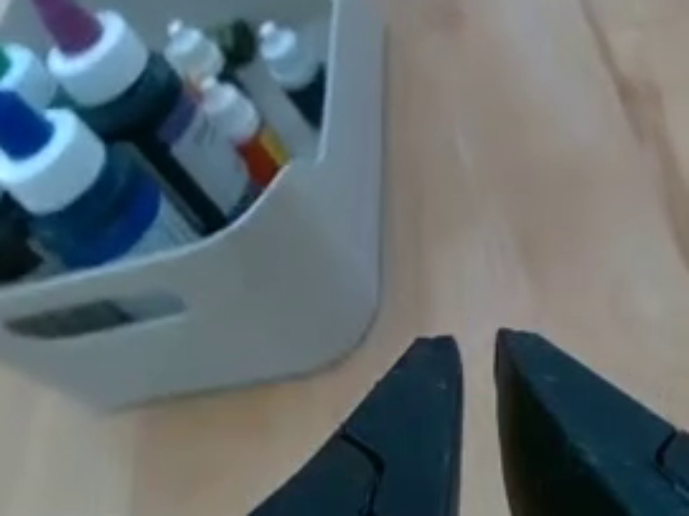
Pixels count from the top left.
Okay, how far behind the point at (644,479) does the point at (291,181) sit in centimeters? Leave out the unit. 14.6
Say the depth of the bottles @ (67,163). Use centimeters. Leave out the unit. 22.0
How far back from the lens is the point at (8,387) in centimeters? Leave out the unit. 32.7
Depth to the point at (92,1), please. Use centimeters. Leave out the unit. 34.8
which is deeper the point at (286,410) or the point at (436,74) point at (436,74)
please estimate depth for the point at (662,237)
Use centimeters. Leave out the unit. 24.5
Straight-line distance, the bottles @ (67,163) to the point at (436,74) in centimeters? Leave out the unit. 16.3
